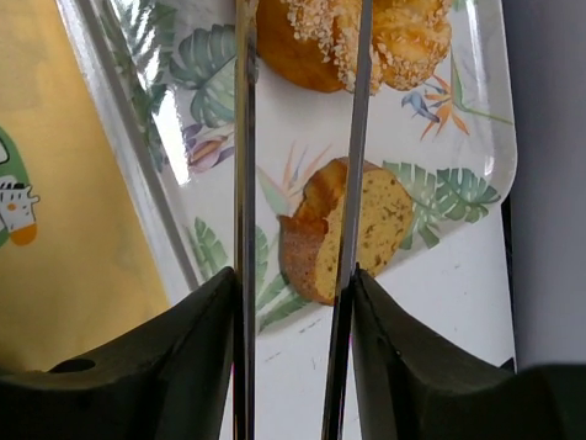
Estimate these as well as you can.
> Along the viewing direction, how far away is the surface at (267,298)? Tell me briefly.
The distance between the lens and the surface at (267,298) is 0.341 m.
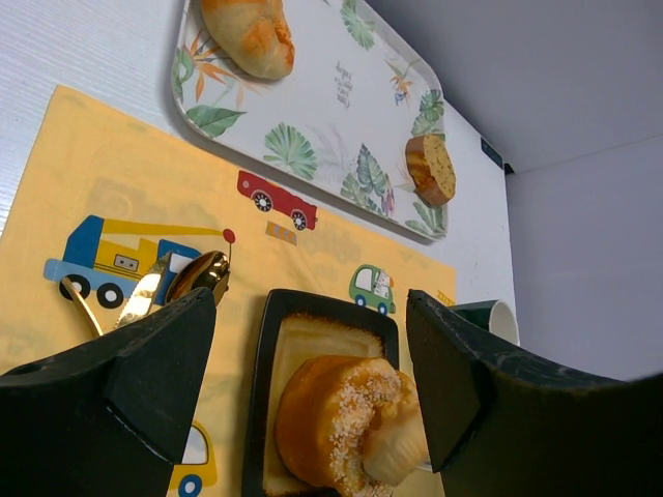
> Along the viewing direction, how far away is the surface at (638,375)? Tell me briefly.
The distance between the lens and the surface at (638,375) is 0.693 m.
